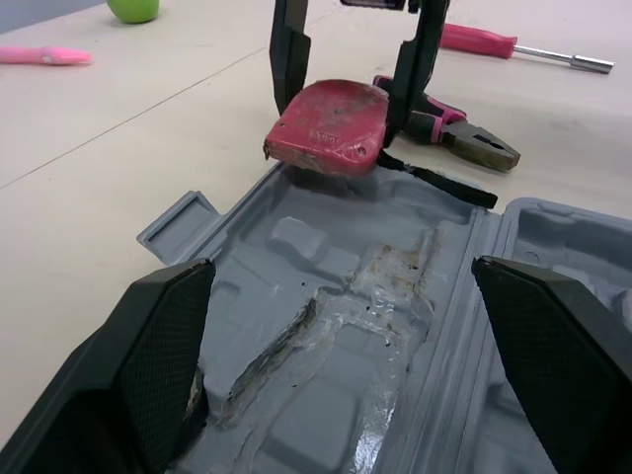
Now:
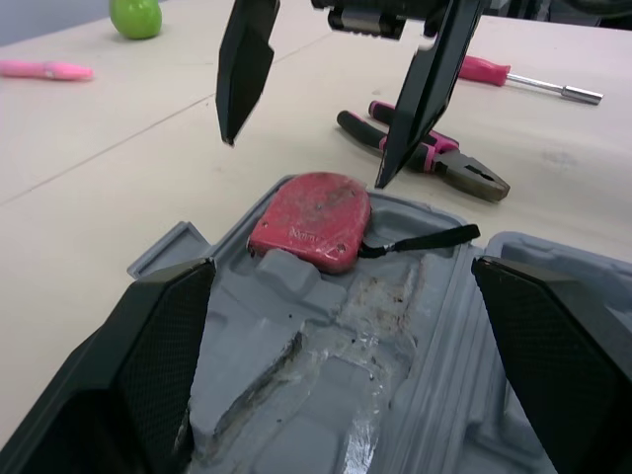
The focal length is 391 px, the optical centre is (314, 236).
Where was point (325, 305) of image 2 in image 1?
[338, 272]
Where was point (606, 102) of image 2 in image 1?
[617, 70]
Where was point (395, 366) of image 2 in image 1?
[412, 332]
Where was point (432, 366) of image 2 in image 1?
[450, 330]
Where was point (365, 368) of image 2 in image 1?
[381, 335]
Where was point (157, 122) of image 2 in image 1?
[158, 103]
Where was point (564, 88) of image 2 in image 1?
[573, 58]
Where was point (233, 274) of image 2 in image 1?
[243, 244]
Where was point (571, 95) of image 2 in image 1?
[580, 64]
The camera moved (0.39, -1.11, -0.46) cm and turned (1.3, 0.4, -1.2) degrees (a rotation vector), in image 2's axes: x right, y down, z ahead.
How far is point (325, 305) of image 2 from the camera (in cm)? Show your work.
Match in image 1: (338, 272)
Lens distortion: small
With the camera's turn undone = (338, 272) rotated by (-1.3, -0.4, 1.2) degrees = (334, 281)
Shift in y = 281 − 305 = -24 px
Pixels from centre = 281 − 236 = 45 px
Depth = (focal length × move down − pixels from centre × move ahead) / shift = (391 × (-1.11) − 45 × (-0.46)) / (-24) = (-434.01 − (-20.7)) / (-24) = -413.31 / (-24) = 17.2 cm
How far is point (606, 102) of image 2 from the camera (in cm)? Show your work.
Match in image 1: (617, 70)
Lens distortion: too large to triangulate
Depth by eye ≈ 36.2 cm
